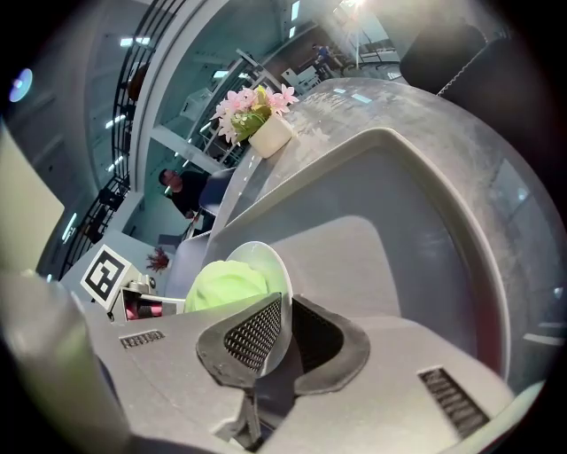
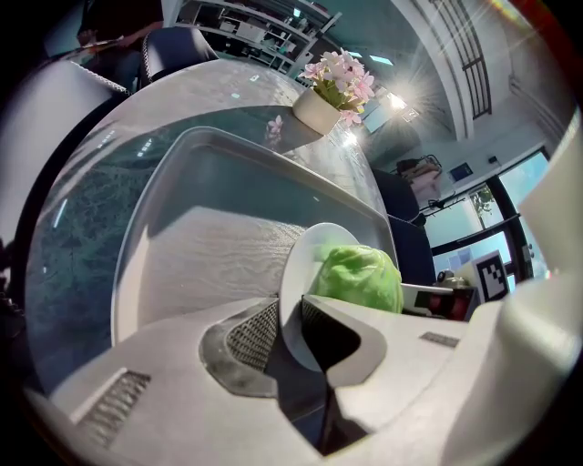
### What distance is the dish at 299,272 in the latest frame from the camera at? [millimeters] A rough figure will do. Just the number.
117

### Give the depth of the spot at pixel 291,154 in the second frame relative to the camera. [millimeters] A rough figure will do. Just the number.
215

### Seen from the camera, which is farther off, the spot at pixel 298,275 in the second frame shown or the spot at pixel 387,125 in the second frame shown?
spot at pixel 387,125 in the second frame shown

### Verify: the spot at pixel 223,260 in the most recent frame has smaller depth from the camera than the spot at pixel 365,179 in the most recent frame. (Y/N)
Y

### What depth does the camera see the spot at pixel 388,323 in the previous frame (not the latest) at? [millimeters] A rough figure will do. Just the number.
59

